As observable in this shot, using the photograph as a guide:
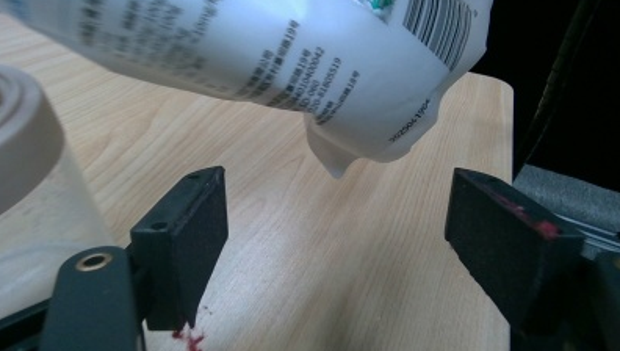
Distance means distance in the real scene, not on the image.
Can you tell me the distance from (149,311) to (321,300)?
96mm

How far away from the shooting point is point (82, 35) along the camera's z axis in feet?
0.24

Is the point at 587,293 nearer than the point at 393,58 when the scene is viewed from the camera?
Yes

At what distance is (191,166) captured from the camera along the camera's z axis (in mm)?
217

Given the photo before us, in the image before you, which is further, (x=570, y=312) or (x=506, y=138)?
(x=506, y=138)

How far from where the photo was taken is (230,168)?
0.22 metres

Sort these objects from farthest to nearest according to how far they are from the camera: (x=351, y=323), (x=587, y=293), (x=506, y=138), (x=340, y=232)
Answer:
(x=506, y=138) → (x=340, y=232) → (x=351, y=323) → (x=587, y=293)

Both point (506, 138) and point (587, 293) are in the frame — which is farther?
point (506, 138)

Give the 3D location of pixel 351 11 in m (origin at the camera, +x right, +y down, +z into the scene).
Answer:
(0.011, -0.042, 0.087)

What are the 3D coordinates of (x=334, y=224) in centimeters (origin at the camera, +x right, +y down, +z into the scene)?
(1.3, 2.7, 18.8)

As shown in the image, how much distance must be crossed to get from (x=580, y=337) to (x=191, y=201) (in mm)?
83

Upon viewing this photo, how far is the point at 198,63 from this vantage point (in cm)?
8.0

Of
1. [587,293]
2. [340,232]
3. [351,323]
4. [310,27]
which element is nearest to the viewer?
[587,293]

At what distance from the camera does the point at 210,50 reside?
0.08 metres

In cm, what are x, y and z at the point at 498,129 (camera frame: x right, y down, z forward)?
(15.4, -3.8, 27.8)

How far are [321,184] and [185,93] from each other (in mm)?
160

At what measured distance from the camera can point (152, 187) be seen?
20.1 cm

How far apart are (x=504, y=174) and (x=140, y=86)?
301 millimetres

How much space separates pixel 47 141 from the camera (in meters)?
0.09

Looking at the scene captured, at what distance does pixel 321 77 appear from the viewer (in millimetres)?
89

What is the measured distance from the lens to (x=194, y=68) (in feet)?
0.27

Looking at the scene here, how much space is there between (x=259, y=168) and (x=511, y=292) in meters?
0.17

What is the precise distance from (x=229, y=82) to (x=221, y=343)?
0.344 ft
